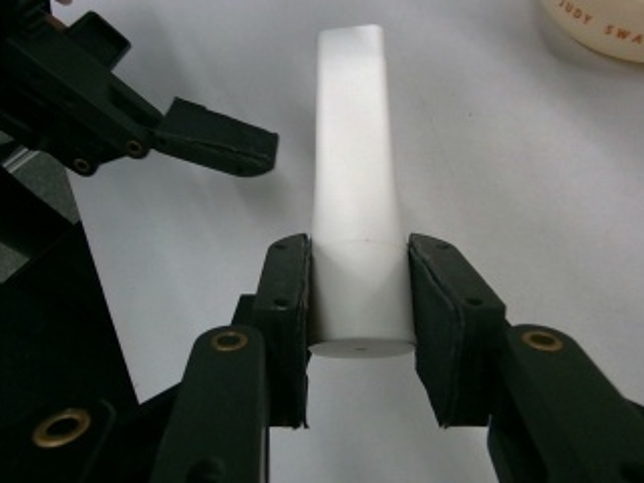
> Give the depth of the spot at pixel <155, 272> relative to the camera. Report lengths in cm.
~19.9cm.
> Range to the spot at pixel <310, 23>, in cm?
~22.5cm.
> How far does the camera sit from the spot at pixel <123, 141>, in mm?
~144mm.
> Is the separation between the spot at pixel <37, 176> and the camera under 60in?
Yes.
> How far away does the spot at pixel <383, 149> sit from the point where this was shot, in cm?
~10.4cm.
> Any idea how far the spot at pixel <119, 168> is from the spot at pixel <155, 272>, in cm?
~6.8cm.
